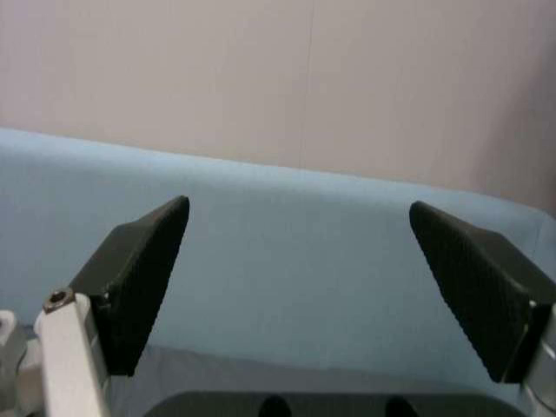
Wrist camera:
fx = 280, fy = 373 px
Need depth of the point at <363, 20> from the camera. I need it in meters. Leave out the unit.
0.733
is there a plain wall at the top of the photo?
yes, there is
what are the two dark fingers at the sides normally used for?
they're used for gripping and holding things.
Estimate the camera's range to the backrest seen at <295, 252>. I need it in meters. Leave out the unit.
0.698
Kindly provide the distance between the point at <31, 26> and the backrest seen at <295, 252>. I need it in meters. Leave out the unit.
0.853
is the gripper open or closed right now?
it's open
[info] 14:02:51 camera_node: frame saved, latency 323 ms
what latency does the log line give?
323 ms
